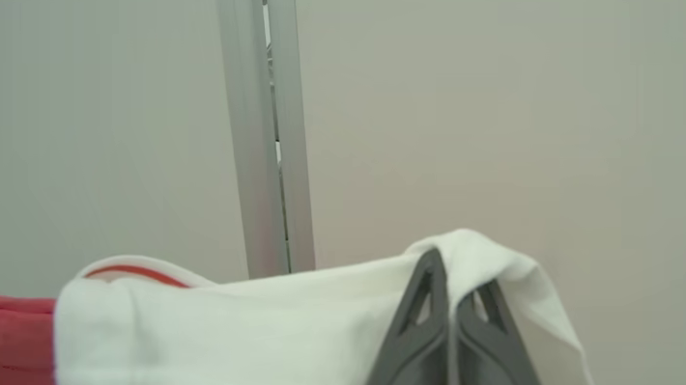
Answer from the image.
measured depth of the point at (x=191, y=153) ... 52.1 cm.
depth to the point at (x=385, y=173) ... 44.3 cm.
measured distance the point at (x=385, y=173) to the point at (x=547, y=240) ... 15.9 cm.
the point at (x=547, y=240) z distance from camera ... 39.4 cm.
straight-line distance the point at (x=63, y=182) to the point at (x=242, y=146) ... 23.3 cm.
the point at (x=242, y=146) camera distance ... 49.6 cm.
the point at (x=8, y=245) / the point at (x=153, y=144) distance ... 25.5 cm.
measured depth of the point at (x=153, y=144) ... 53.6 cm.
